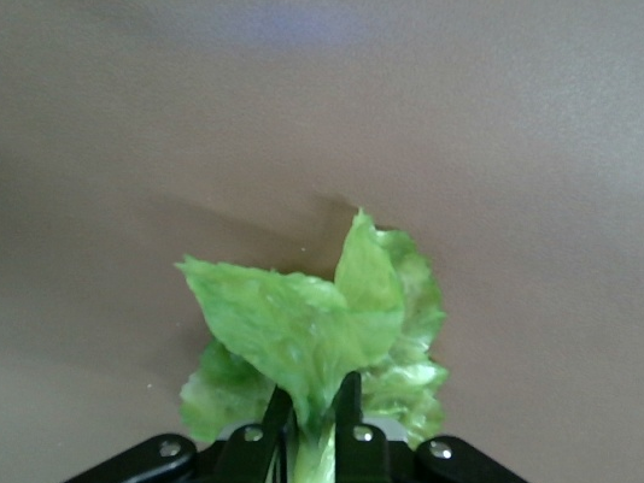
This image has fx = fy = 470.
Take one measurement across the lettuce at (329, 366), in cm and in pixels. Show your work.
Real size ≈ 8.6 cm
Opposite edges: (181, 406), (431, 340)
Size in pixels = √((431 − 181)² + (406 − 340)²) = 259 px
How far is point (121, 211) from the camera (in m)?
0.145
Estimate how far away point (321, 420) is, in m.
0.136
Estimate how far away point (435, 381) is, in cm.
15.6
